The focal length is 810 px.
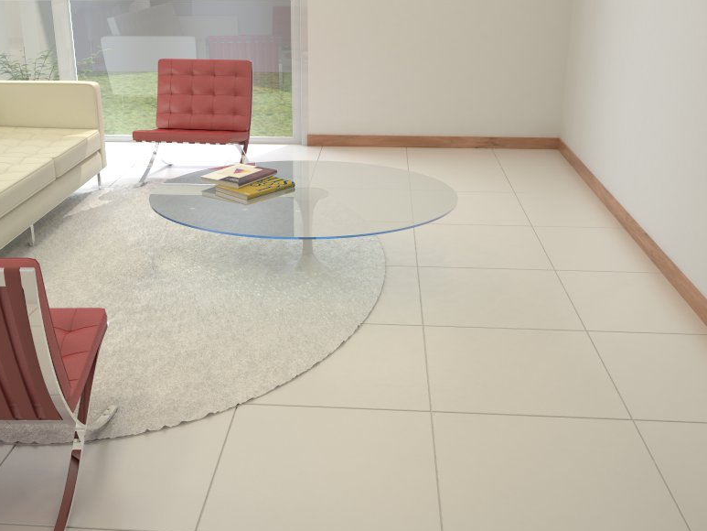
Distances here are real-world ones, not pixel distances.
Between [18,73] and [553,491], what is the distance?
587 centimetres

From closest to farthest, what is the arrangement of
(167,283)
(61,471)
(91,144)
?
(61,471) → (167,283) → (91,144)

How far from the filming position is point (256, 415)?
114 inches

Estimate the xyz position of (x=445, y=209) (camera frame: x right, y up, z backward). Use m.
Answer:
(0.43, 0.27, -3.82)

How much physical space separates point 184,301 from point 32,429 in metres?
1.13

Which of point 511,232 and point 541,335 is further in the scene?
point 511,232

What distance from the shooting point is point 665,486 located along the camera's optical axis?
257 cm

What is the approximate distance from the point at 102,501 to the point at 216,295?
1518mm

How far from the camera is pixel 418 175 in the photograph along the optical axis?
14.4 ft

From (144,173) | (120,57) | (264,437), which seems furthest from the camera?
(120,57)

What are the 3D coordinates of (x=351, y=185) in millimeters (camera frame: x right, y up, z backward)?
(-10, 415, -4186)

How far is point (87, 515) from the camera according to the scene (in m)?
2.37

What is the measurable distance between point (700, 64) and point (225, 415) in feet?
8.66

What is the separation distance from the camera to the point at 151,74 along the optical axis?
6.65m

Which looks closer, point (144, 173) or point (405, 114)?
point (144, 173)

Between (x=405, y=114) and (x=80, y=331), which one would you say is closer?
(x=80, y=331)

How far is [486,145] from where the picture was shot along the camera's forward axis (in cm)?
669

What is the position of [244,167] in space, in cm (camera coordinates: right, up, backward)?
(-58, 52, -429)

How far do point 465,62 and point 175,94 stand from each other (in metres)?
2.33

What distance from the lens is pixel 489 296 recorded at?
389 centimetres

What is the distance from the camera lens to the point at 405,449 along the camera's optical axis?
2717mm

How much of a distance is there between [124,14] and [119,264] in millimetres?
3137

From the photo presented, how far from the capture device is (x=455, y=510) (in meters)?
2.44
